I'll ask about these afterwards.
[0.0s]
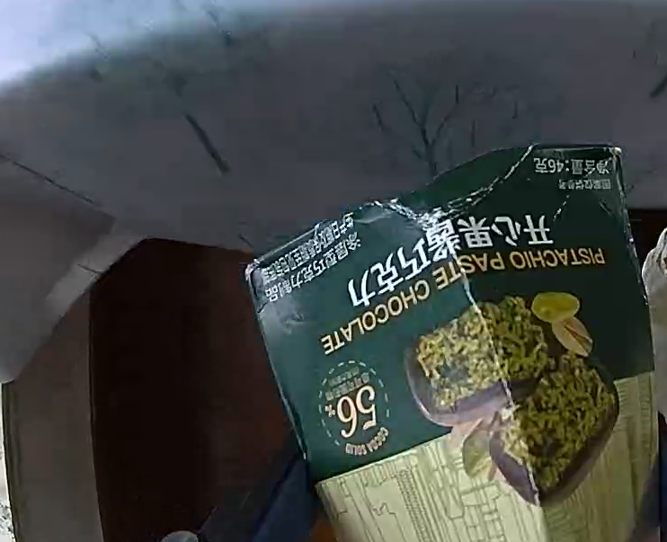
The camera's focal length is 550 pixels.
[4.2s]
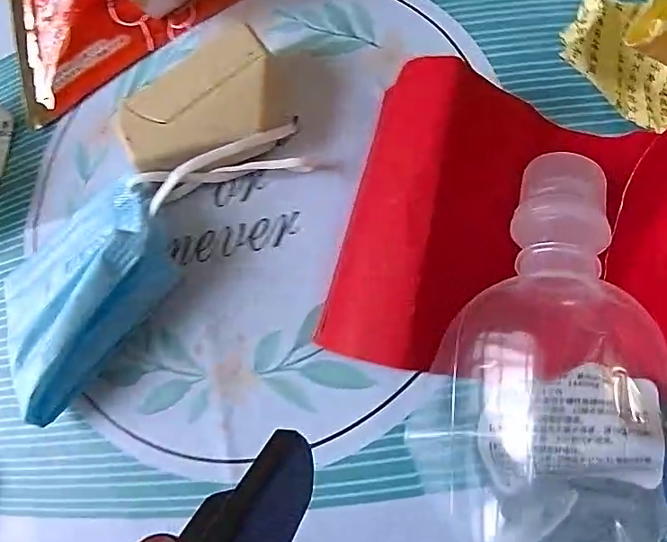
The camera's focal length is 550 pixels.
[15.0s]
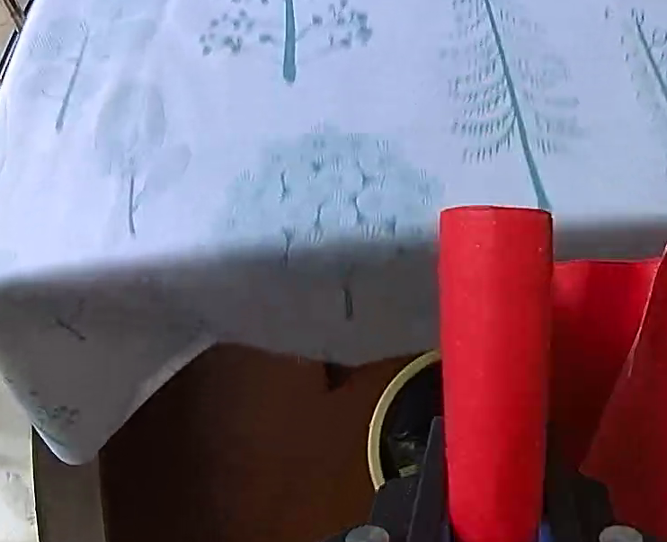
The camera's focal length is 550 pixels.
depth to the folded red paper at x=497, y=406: 8 centimeters
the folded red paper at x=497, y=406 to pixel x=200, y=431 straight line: 84 centimeters
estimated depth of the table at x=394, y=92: 23 centimeters
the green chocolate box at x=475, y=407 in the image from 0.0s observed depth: 8 centimeters
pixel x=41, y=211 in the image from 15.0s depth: 22 centimeters
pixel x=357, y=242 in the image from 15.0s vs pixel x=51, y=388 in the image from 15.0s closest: pixel x=357, y=242 in the image from 15.0s
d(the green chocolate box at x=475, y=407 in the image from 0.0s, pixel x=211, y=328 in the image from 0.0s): 79 centimeters
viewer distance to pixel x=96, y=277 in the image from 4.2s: 17 centimeters
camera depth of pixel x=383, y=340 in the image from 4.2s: 14 centimeters
